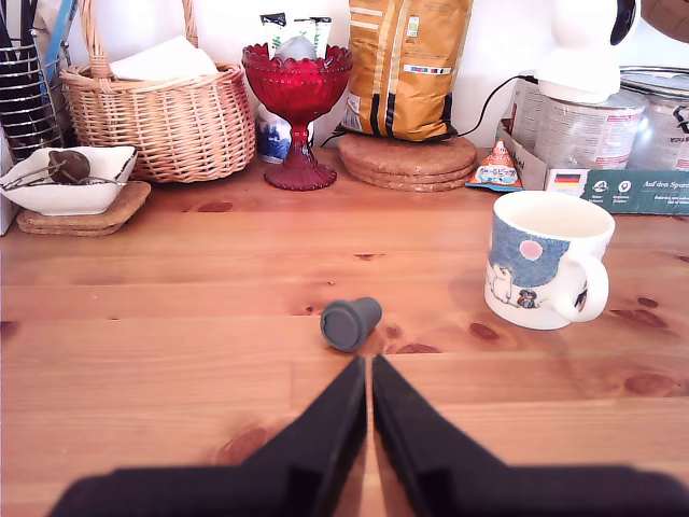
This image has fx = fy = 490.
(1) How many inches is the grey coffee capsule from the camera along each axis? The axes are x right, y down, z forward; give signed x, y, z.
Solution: [0.1, 1.8, 13.2]
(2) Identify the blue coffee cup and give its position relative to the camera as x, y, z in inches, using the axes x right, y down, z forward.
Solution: [5.5, 0.1, 13.8]
